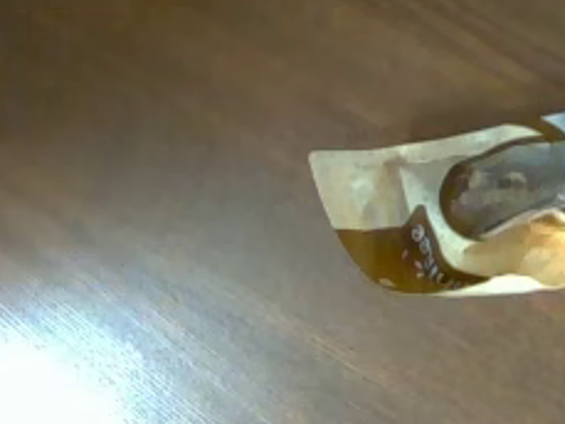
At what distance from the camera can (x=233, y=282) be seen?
47.1cm

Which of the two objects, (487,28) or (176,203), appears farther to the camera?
(176,203)

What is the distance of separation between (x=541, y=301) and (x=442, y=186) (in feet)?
0.26

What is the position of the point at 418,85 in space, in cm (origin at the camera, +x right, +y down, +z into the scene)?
(7.5, -7.0, 43.5)

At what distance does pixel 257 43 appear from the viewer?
0.48m

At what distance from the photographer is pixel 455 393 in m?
0.41

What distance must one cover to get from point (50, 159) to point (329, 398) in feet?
0.76

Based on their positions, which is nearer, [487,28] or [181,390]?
[487,28]

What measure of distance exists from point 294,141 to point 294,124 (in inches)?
0.40

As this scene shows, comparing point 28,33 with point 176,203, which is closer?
point 176,203

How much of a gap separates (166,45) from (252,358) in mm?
195

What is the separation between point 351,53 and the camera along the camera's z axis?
1.488 ft

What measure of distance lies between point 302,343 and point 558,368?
13.9 centimetres

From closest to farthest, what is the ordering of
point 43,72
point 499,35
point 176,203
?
point 499,35 < point 176,203 < point 43,72

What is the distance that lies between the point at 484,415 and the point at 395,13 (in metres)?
0.22

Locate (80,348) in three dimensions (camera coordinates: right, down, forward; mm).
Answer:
(-115, 79, 508)

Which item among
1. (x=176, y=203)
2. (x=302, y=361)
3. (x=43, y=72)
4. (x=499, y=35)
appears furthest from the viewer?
(x=43, y=72)

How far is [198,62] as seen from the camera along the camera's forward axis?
1.616 ft

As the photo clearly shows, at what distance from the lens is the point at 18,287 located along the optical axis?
0.53 m

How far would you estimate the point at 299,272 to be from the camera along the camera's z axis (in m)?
0.46

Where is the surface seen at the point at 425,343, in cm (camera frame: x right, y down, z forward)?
(7.6, 6.9, 42.3)

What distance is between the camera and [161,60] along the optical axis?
0.50 m

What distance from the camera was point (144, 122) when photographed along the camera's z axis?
504mm
